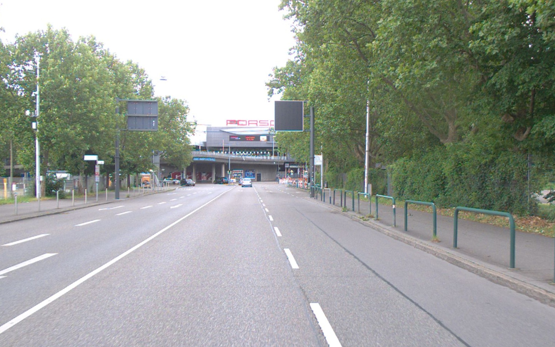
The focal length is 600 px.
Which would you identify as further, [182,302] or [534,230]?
[534,230]

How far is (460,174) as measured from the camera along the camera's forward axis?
83.3ft

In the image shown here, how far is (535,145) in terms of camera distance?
1781 centimetres

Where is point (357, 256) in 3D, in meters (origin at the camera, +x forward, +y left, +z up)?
(12.29, -1.65, -1.62)

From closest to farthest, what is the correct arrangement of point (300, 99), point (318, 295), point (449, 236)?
point (318, 295)
point (449, 236)
point (300, 99)

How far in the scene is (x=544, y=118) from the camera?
16027 millimetres

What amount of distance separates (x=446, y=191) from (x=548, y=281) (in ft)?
63.6

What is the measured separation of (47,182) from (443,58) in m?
34.3

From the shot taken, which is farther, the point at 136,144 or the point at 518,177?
the point at 136,144

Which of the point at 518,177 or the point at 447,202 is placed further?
the point at 447,202

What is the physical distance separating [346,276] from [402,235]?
22.9 ft

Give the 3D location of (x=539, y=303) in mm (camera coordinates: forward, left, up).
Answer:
(7662, -3396, -1600)

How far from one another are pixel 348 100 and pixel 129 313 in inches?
1549

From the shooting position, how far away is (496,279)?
949 cm

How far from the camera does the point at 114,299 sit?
7908mm

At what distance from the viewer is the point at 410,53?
68.0 ft

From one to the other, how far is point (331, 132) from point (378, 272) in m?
44.6

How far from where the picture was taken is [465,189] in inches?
983

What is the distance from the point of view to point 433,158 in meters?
29.2

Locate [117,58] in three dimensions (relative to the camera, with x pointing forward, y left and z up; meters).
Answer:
(52.47, 13.83, 9.50)

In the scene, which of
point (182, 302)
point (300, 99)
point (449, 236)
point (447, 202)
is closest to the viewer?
point (182, 302)

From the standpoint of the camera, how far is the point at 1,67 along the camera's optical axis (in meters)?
25.5

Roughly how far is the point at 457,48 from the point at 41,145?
105ft
